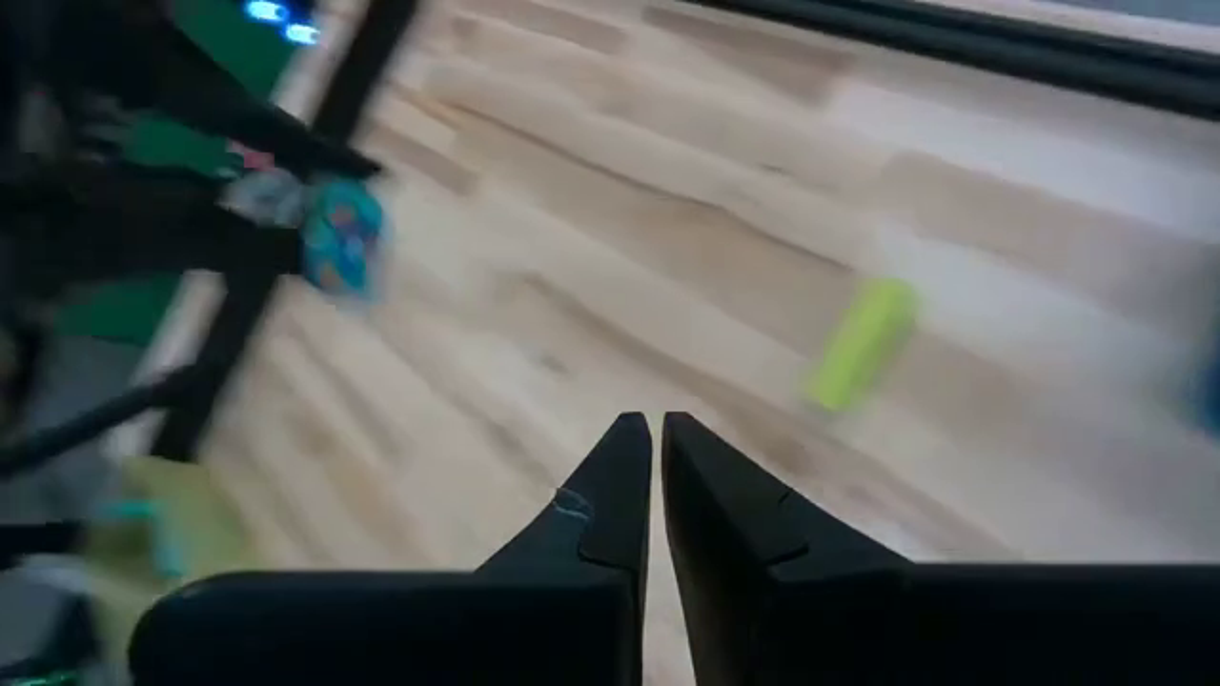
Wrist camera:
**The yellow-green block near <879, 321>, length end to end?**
Estimated 78 millimeters.

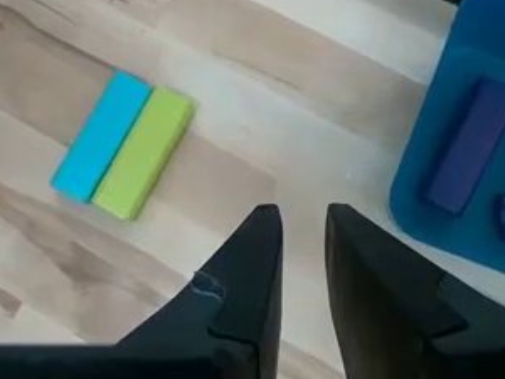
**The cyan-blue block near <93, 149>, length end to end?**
Estimated 77 millimeters.

